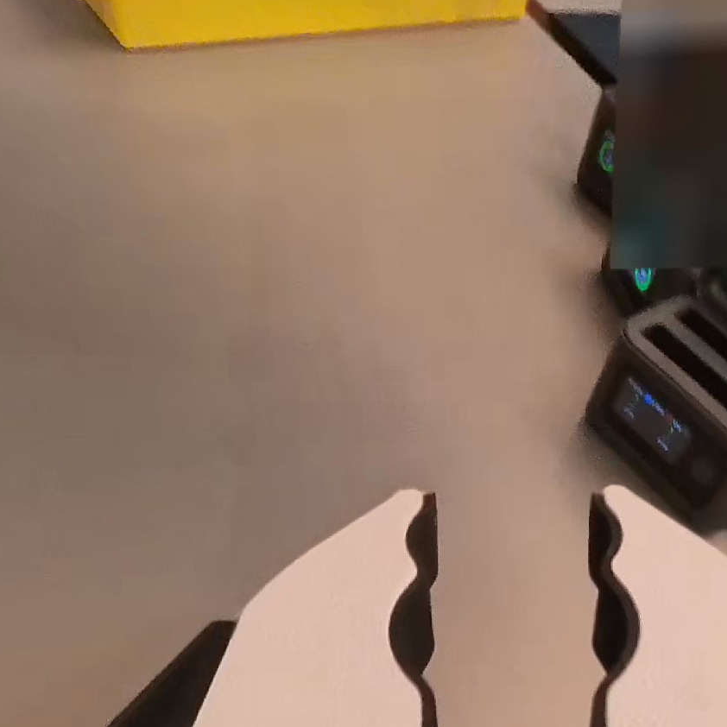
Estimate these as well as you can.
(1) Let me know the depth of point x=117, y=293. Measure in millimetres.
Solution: 314 mm
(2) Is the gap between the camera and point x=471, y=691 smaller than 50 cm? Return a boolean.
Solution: True
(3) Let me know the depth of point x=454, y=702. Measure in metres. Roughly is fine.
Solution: 0.19 m
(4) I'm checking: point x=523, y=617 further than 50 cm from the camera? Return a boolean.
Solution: False
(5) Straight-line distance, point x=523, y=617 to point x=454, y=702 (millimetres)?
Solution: 38 mm
